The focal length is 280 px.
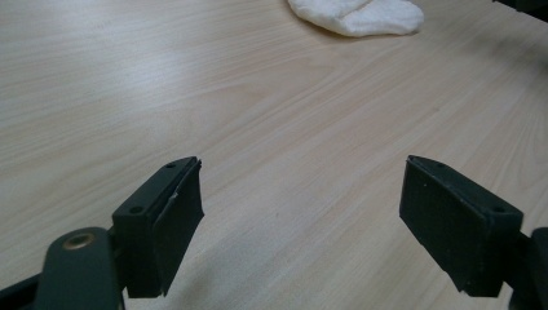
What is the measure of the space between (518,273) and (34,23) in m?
0.319

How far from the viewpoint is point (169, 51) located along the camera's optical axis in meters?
0.226

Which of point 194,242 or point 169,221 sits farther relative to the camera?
point 194,242

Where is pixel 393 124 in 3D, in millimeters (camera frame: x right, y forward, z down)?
(91, 215, -24)

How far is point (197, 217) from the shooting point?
9.7cm

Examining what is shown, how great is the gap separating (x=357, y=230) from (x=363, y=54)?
18.9 cm

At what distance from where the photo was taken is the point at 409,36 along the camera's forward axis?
31.8 centimetres

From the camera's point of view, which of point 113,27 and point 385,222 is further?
point 113,27

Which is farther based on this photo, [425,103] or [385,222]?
[425,103]

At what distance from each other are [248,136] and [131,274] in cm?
12.4

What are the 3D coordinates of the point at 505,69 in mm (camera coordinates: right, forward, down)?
(255, 306, -95)

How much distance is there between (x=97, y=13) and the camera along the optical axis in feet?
0.802

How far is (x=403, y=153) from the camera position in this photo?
19.7 cm

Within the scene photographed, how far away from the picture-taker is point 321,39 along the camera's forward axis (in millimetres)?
280

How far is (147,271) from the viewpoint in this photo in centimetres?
6.8

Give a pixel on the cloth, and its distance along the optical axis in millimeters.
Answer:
(358, 17), 297 millimeters

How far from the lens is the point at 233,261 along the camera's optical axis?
0.437ft

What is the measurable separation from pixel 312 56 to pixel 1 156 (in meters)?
0.229
